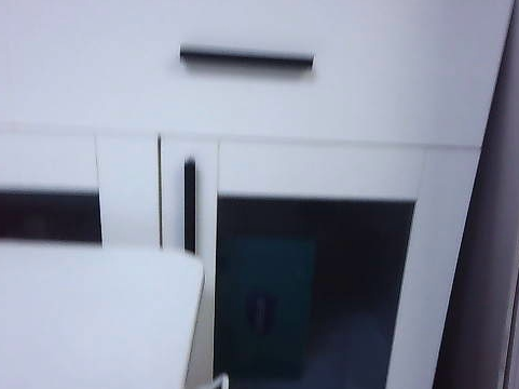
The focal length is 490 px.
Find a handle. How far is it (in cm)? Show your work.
Position in the image: (190, 53)
Edges: (180, 53), (312, 62)
Size in pixels = √((312 − 180)² + (62 − 53)²) = 132 px
True size ≈ 14.8 cm
Distance from the camera = focal length × true size ÷ size in pixels = 490 × 14.8 ÷ 132 = 54.9 cm
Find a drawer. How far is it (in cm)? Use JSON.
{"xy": [79, 37], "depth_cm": 54.0}
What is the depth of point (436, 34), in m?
0.567
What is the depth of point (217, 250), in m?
0.650
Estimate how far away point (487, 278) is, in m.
0.643
